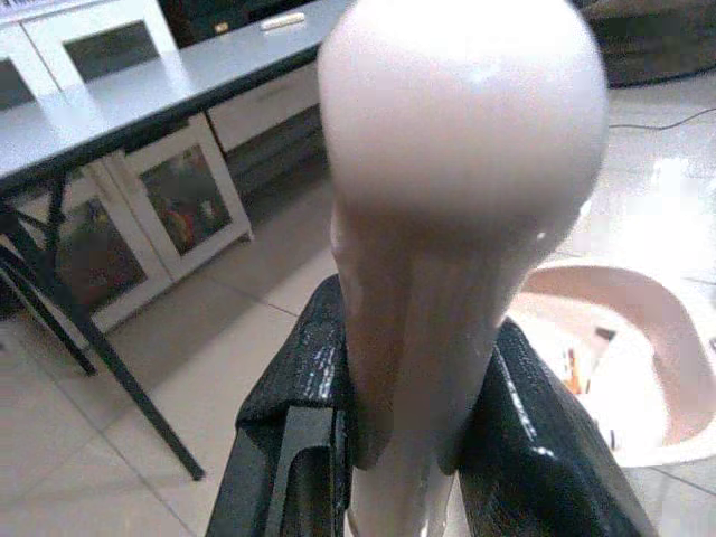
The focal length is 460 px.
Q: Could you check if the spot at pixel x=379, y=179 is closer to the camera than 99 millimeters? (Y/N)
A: Y
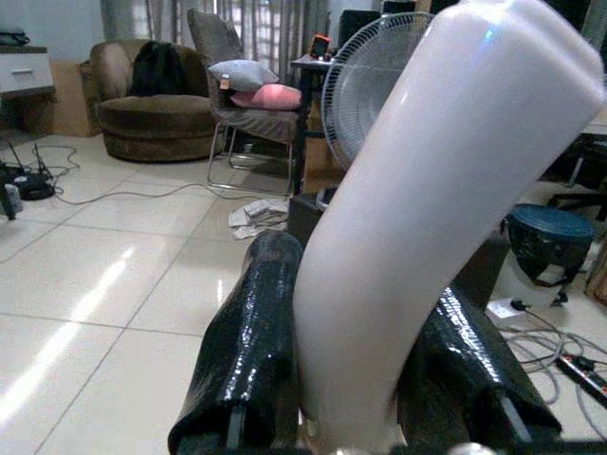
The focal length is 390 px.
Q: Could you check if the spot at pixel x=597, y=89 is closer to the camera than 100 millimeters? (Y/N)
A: Y
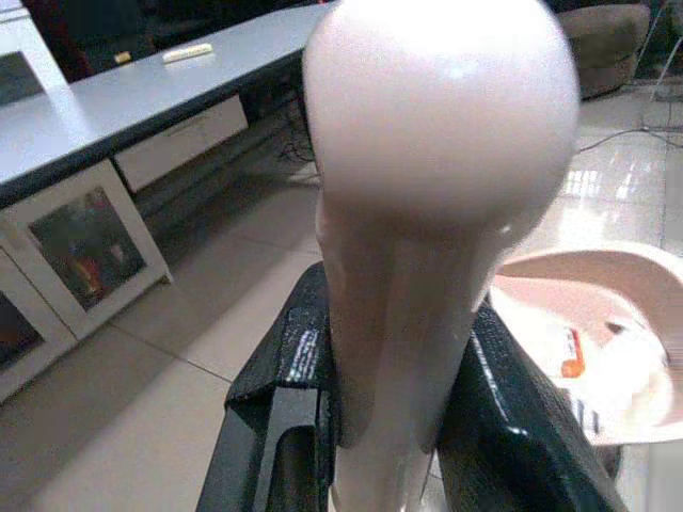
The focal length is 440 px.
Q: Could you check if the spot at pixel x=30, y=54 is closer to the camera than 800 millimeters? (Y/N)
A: N
